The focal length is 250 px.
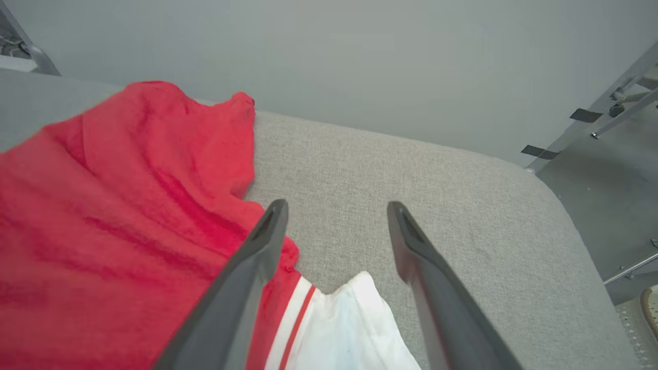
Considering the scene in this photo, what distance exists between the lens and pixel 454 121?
473mm

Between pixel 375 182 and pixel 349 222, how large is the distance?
2.49 inches

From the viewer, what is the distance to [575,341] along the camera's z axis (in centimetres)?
19.9

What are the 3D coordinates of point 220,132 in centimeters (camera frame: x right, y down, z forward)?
(-11.5, -5.6, 27.1)

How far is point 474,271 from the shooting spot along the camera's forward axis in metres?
0.223

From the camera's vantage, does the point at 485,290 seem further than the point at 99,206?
Yes

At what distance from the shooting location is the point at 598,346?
0.201m

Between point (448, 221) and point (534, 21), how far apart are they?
1.037 feet

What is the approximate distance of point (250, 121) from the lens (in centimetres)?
30.4

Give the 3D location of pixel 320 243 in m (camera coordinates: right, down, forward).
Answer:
(-0.006, 0.051, 0.217)

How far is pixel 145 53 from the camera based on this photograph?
51.0cm

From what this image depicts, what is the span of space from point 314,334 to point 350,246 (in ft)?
0.247

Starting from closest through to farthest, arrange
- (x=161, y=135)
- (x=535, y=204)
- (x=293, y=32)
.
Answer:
(x=161, y=135) < (x=535, y=204) < (x=293, y=32)

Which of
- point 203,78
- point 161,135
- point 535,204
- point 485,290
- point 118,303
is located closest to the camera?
point 118,303

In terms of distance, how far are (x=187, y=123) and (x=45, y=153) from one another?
0.119 m

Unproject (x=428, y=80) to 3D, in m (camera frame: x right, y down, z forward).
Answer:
(0.172, -0.177, 0.427)

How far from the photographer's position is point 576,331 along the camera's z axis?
20.5 cm

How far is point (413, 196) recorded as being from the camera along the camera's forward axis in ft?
0.880

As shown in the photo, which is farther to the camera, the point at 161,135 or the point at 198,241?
the point at 161,135

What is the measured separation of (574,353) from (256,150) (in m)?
0.342

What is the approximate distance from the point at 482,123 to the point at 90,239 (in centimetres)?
56.5

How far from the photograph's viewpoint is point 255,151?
278mm

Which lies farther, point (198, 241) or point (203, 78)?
point (203, 78)
